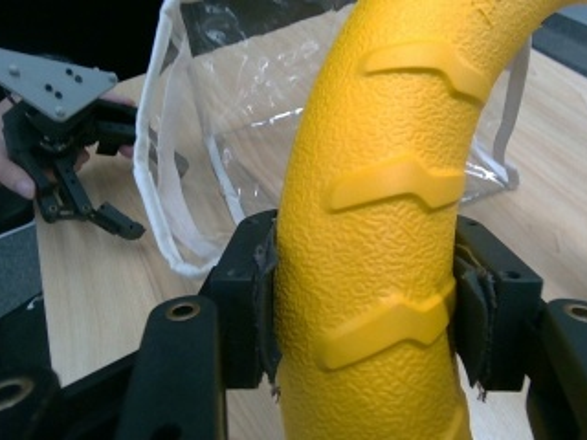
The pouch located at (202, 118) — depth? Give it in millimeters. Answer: It's 443 mm away.
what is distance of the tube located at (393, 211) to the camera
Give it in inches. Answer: The camera is 2.8 in from the tube located at (393, 211).
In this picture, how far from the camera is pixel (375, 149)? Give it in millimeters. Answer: Somewhere near 73 mm.
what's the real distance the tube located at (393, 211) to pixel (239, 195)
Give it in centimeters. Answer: I get 32.3 cm.
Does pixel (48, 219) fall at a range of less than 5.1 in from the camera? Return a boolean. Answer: false
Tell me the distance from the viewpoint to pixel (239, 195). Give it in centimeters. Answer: About 38.7 cm.
